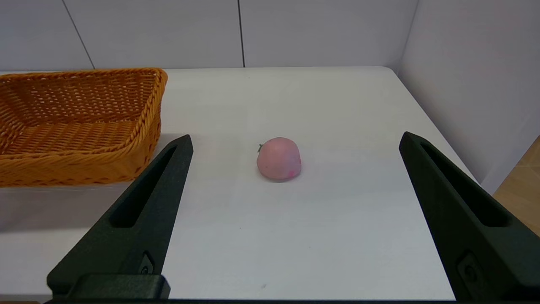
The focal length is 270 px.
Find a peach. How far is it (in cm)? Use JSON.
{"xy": [279, 159], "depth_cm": 33.9}
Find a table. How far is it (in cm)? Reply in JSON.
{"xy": [337, 97], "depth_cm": 54.5}
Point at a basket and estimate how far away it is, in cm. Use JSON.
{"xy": [76, 126], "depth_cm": 43.9}
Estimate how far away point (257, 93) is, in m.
0.567
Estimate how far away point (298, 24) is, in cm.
61.4
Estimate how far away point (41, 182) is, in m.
0.302
